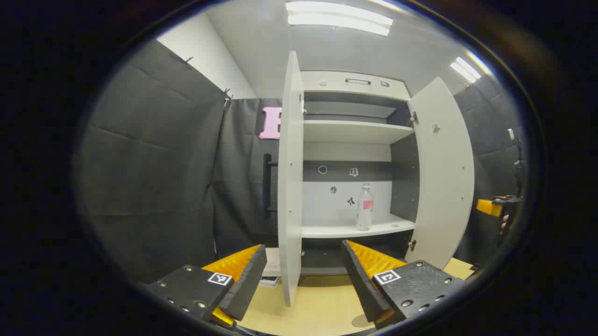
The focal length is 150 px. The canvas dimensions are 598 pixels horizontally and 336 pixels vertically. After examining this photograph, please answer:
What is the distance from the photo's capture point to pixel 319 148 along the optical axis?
0.80 meters

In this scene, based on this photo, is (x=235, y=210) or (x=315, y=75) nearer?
(x=315, y=75)

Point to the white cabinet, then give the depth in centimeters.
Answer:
[355, 84], 52.6 centimeters

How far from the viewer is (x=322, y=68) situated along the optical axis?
0.56 meters

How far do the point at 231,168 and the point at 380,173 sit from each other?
3.125 ft

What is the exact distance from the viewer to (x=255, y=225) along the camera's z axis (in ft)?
3.03

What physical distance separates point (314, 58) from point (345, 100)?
174.1 cm

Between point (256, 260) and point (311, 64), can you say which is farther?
point (311, 64)

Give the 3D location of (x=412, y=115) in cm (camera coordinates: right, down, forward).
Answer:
(50.6, -27.5, 48.2)

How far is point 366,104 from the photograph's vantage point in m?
0.62

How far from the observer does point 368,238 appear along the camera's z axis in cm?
68.7

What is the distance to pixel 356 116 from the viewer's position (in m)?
0.78

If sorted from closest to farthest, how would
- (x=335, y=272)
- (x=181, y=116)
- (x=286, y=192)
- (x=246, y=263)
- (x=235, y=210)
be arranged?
(x=246, y=263) → (x=286, y=192) → (x=335, y=272) → (x=181, y=116) → (x=235, y=210)

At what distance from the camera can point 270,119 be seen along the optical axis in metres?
1.12

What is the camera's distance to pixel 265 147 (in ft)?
3.50

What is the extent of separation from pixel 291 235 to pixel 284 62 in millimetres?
2421

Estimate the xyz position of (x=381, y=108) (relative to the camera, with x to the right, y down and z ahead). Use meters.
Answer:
(0.428, -0.365, 0.623)

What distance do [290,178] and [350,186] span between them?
1.816 ft

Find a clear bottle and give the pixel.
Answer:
[365,207]

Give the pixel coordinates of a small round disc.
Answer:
[360,320]
